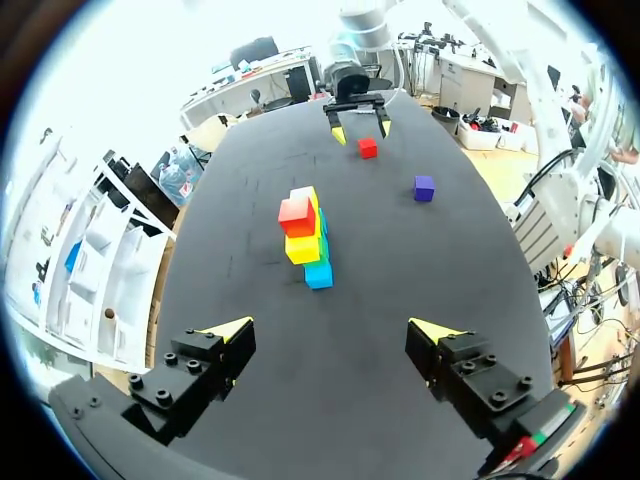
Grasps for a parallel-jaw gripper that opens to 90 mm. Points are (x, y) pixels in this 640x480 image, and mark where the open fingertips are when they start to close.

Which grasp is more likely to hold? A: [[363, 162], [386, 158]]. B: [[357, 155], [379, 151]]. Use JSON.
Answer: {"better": "B", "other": "misses"}

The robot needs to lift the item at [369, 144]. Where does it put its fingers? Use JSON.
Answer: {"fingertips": [[355, 153], [379, 149]]}

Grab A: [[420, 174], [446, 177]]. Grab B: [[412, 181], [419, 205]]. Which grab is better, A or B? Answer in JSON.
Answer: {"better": "B", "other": "misses"}

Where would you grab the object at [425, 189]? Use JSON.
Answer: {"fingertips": [[407, 191], [436, 193]]}

